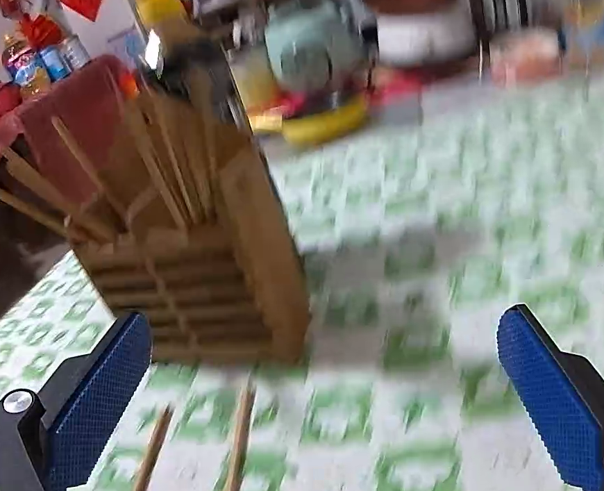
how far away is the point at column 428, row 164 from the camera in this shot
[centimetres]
47.2 centimetres
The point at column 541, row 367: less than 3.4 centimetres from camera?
no
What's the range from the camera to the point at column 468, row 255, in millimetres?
319 millimetres
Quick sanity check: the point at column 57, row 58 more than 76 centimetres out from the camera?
yes
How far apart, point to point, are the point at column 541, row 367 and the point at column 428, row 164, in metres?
0.416 metres
